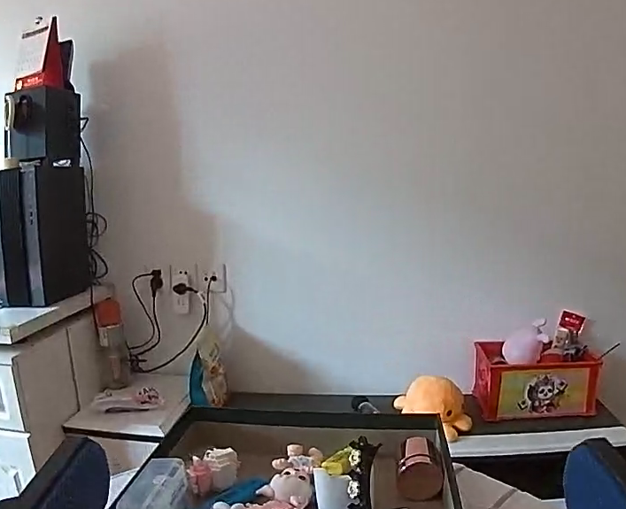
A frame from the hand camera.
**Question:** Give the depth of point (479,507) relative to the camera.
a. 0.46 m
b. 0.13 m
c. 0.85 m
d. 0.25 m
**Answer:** a. 0.46 m

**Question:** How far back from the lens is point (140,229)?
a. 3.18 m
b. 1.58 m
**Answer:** b. 1.58 m

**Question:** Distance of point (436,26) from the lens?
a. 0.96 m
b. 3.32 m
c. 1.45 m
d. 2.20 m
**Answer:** c. 1.45 m

